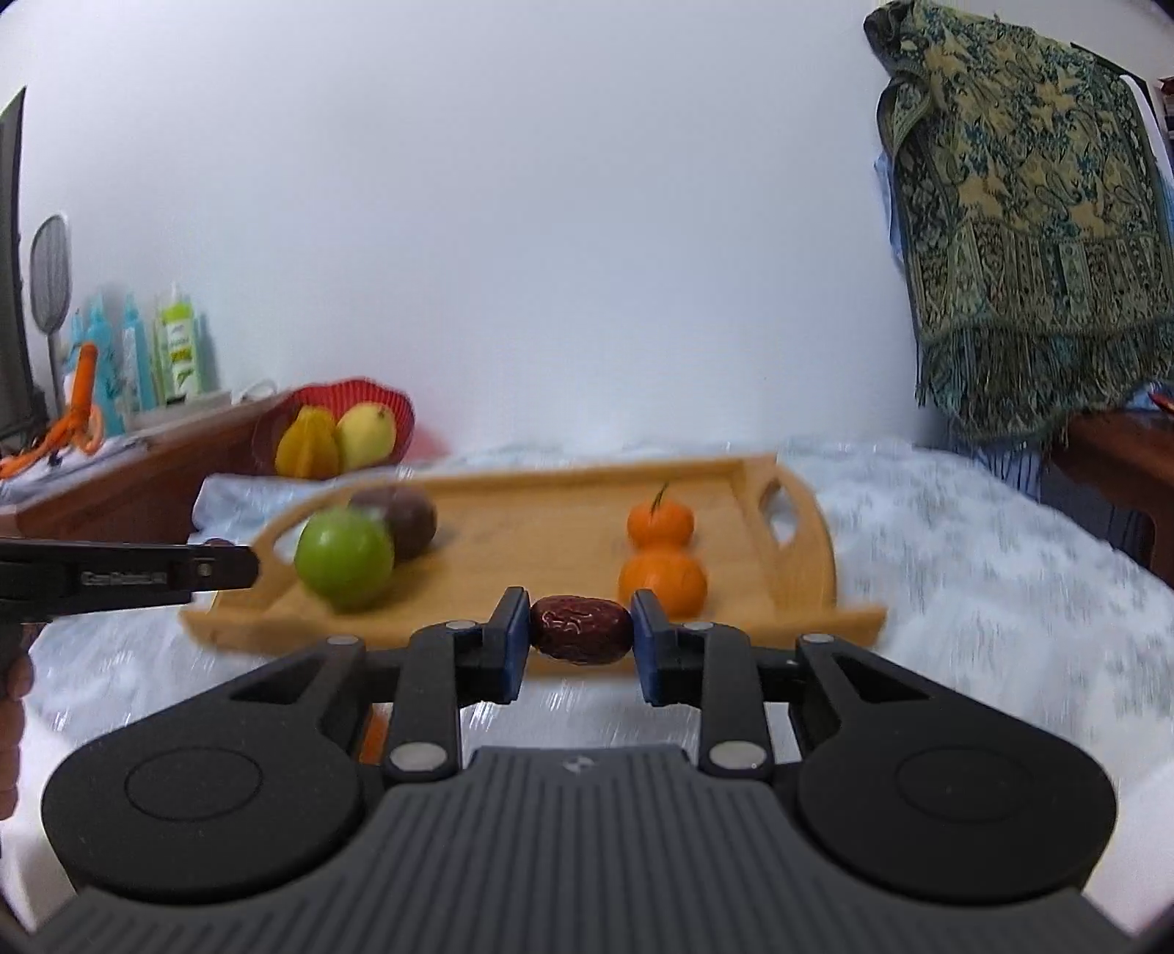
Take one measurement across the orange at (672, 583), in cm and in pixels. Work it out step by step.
Actual size ~ 4.1 cm
Endpoints: (622, 568), (706, 593)
Size in pixels = sqrt((706 - 622)**2 + (593 - 568)**2) = 88 px
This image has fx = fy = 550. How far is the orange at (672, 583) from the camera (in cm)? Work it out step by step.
Distance from the camera = focal length * actual size / size in pixels = 550 * 4.1 / 88 = 25.6 cm
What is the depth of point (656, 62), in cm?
60.3
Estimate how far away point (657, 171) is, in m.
0.65
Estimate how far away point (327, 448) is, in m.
0.57
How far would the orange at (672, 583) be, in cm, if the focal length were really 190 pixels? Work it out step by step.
Distance from the camera = focal length * actual size / size in pixels = 190 * 4.1 / 88 = 8.9 cm
